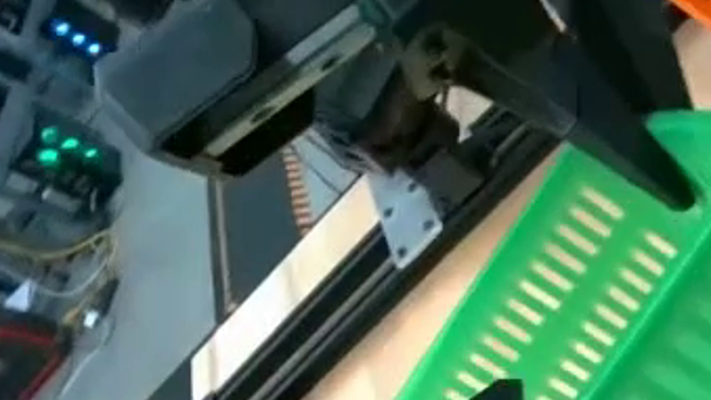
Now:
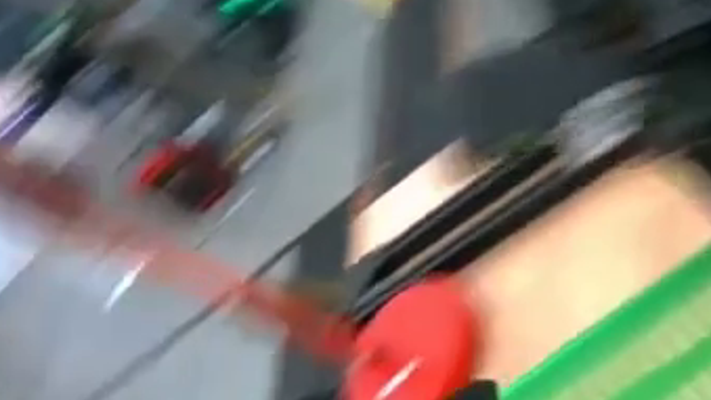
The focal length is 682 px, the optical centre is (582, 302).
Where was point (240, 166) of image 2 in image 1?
[73, 334]
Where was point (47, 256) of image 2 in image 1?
out of view
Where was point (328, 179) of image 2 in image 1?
[173, 334]
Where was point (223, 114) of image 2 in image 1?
[45, 279]
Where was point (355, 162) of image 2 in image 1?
[201, 306]
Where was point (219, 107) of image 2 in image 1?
[39, 273]
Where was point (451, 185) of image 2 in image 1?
[275, 316]
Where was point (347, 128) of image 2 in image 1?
[187, 274]
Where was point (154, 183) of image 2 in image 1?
out of view
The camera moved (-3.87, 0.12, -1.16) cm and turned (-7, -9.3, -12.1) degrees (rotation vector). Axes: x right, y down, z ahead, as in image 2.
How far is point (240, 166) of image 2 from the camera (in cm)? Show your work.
Match in image 1: (73, 334)
Lens distortion: small
With the camera's turn undone = (73, 334) rotated by (7, 9.3, 12.1) degrees = (236, 165)
Disparity in x = 236 − 240 = -4 px, too small to triangulate
Depth by eye ≈ 352.6 cm
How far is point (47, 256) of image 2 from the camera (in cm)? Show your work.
Match in image 1: out of view, so can't triangulate
Depth by eye ≈ 390.2 cm
